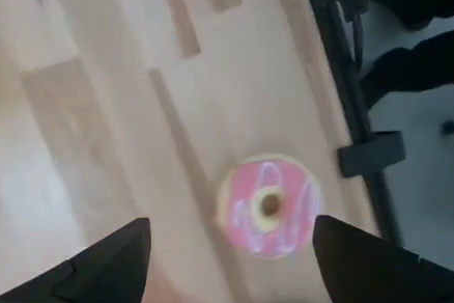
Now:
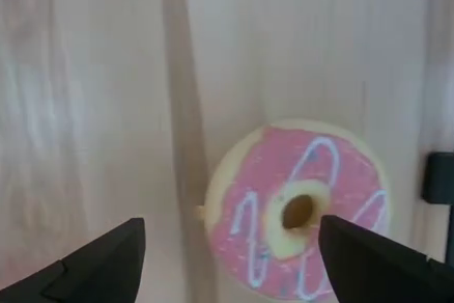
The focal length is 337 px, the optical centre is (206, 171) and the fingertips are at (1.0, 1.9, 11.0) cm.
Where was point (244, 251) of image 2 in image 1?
[245, 233]
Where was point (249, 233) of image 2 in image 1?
[245, 223]
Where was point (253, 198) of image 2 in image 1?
[242, 203]
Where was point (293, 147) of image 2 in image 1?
[254, 171]
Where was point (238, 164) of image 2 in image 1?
[229, 188]
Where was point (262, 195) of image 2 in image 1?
[246, 200]
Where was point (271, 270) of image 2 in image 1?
[263, 241]
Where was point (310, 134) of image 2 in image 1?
[260, 162]
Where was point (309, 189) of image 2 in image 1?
[270, 190]
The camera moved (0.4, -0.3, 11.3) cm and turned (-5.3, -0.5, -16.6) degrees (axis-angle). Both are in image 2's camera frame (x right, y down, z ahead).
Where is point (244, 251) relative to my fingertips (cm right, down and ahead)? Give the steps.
Same point in image 1: (245, 233)
Lens distortion: small
Without the rotation = (245, 233) rotated by (5.3, 0.5, 16.6) degrees = (233, 211)
Disparity in y = 211 - 251 = -40 px
Pixels from centre = 211 - 171 = 40 px
Depth = (focal length · move down - pixels from centre · move ahead) / disparity = (337 · (-0.3) - 40 · 11.3) / (-40) = (-101.1 - 452) / (-40) = -553.1 / (-40) = 13.8 cm
Right of the camera = (x - centre x) · depth / focal length = (244 - 206) · 13.8 / 337 = 1.6 cm
Down from the camera = (y - centre y) · depth / focal length = (251 - 171) · 13.8 / 337 = 3.3 cm
Offset = (right, down, depth) - fingertips = (1.6, 3.3, 13.8) - (1.0, 1.9, 11.0) = (0.6, 1.4, 2.8) cm
Between the fingers? no
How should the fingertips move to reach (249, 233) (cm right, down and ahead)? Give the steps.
Same point in image 1: (245, 223)
Lens distortion: small
Without the rotation = (245, 223) rotated by (5.3, 0.5, 16.6) degrees = (236, 201)
Disparity in y = 201 - 233 = -32 px
Pixels from centre = 201 - 171 = 30 px
Depth = (focal length · move down - pixels from centre · move ahead) / disparity = (337 · (-0.3) - 30 · 11.3) / (-32) = (-101.1 - 339) / (-32) = -440.1 / (-32) = 13.8 cm
Right of the camera = (x - centre x) · depth / focal length = (249 - 206) · 13.8 / 337 = 1.8 cm
Down from the camera = (y - centre y) · depth / focal length = (233 - 171) · 13.8 / 337 = 2.5 cm
Offset = (right, down, depth) - fingertips = (1.8, 2.5, 13.8) - (1.0, 1.9, 11.0) = (0.8, 0.6, 2.8) cm
Between the fingers? no
